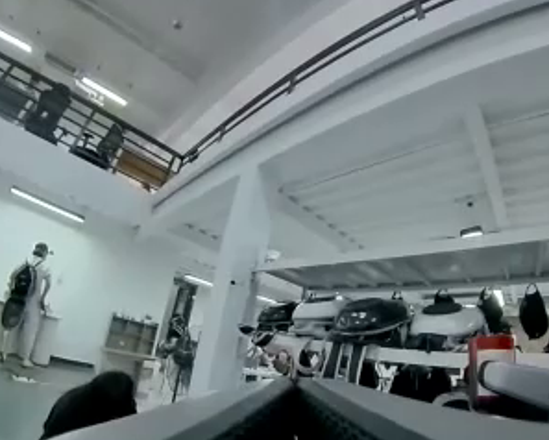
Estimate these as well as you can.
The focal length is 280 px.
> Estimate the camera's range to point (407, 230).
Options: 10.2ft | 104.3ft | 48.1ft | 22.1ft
10.2ft
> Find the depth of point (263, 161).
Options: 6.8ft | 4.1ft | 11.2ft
6.8ft
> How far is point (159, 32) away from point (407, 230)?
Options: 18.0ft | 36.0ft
18.0ft
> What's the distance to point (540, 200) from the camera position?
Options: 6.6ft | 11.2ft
6.6ft
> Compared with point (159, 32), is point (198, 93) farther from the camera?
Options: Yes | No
Yes
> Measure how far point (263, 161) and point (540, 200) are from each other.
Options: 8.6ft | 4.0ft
8.6ft
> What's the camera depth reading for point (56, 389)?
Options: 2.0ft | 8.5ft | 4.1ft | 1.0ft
8.5ft
